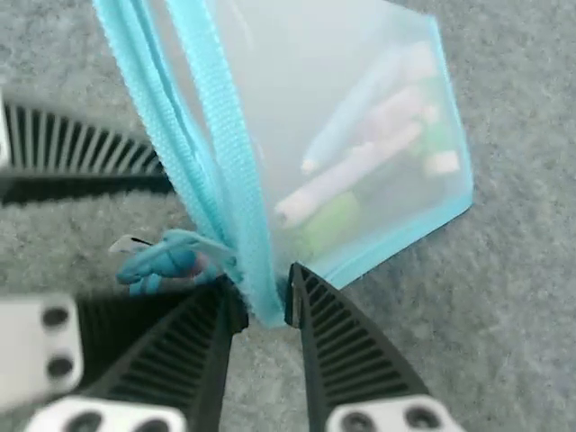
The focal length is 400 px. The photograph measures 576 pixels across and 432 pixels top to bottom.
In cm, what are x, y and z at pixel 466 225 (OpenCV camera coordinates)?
(10.9, 0.6, 26.2)

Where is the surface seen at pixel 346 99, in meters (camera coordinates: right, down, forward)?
(0.029, -0.069, 0.240)

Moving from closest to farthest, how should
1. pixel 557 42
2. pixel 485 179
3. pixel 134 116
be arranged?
pixel 134 116
pixel 485 179
pixel 557 42

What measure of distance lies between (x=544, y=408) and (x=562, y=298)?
69 millimetres

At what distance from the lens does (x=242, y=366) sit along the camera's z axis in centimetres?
22.0

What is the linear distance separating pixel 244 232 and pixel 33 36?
0.215 metres

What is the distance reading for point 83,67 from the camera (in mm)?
235

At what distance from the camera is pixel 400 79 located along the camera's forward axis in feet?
0.855

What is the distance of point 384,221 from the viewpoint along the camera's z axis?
9.08 inches

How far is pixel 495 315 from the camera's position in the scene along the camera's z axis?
253 mm

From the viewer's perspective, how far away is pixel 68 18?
0.783ft

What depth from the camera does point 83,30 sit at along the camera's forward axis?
0.239m

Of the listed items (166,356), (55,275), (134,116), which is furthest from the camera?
(134,116)

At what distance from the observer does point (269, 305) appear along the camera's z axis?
12.3cm

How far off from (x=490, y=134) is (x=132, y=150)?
0.242 meters

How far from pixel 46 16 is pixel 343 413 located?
0.271 m

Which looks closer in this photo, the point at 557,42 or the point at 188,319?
the point at 188,319

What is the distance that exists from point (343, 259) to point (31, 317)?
0.155 m

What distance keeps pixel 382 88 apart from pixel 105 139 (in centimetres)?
18.3

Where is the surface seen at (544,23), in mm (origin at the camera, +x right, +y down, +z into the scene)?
(187, -146, 307)

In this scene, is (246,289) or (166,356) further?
(246,289)

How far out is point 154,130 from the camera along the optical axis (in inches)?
4.32

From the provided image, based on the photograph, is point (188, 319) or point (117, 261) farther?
point (117, 261)
